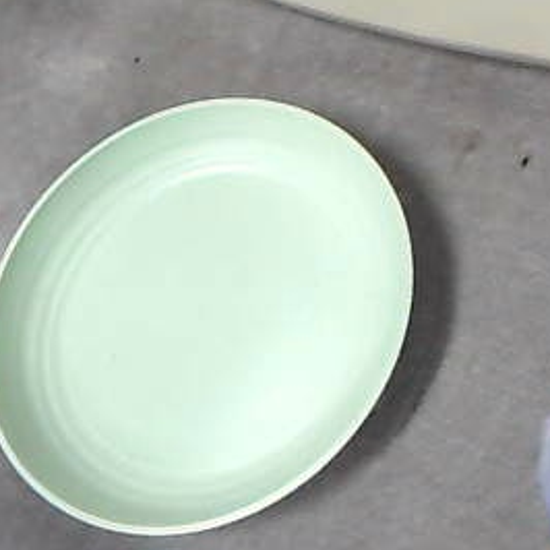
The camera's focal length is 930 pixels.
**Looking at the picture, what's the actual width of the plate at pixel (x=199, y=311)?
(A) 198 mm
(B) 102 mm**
A

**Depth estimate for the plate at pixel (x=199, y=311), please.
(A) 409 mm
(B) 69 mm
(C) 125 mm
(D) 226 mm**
A

